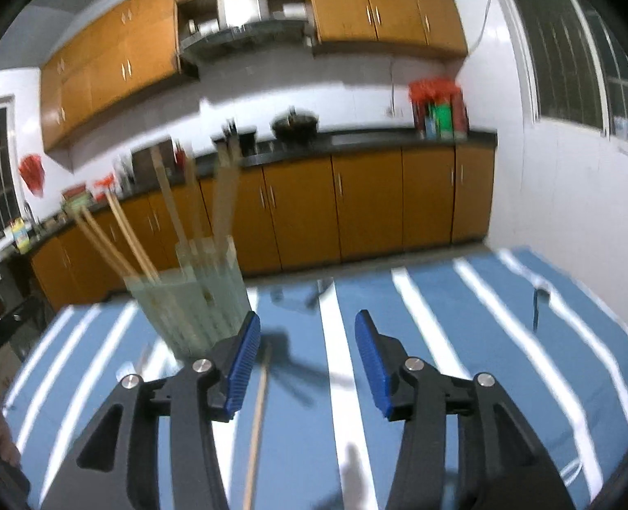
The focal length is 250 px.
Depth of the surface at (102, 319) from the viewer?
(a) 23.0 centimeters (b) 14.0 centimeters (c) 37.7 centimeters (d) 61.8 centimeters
c
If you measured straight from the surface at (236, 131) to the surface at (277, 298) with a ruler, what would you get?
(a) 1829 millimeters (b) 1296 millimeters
b
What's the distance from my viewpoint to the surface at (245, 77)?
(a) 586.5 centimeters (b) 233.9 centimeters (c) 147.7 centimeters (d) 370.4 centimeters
c
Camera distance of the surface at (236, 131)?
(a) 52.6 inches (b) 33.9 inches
a
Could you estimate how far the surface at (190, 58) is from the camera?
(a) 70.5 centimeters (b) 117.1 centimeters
b
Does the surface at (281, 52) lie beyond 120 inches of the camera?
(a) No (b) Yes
a
